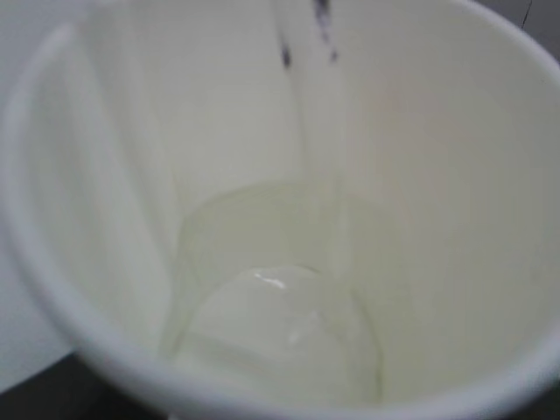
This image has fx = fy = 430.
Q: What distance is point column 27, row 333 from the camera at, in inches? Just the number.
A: 11.1
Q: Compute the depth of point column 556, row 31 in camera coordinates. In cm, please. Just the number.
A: 57.9
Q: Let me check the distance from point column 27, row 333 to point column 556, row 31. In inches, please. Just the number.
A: 26.9
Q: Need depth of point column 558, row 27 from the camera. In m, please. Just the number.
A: 0.577
